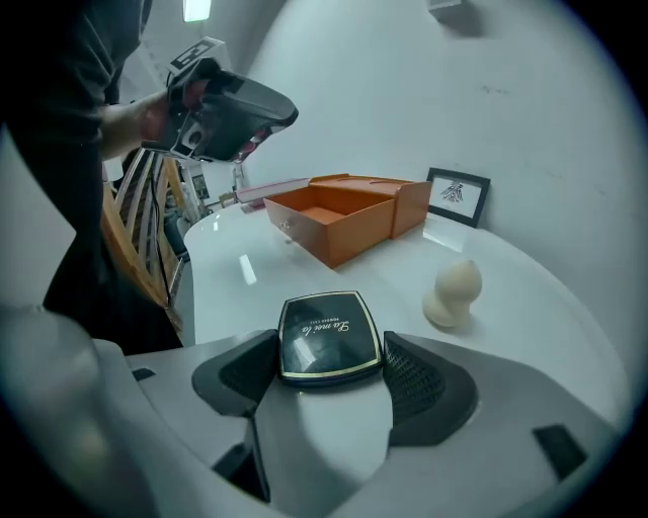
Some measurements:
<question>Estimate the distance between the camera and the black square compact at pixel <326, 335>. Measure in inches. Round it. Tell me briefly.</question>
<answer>The depth is 4 inches.</answer>
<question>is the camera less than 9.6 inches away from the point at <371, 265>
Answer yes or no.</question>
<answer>yes</answer>
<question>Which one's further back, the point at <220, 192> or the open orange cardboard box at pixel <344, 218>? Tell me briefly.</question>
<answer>I'd go with the point at <220, 192>.</answer>
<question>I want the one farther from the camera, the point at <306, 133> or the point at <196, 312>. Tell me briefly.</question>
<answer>My answer is the point at <306, 133>.</answer>
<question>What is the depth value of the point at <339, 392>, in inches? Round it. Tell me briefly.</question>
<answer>Close to 3 inches.</answer>
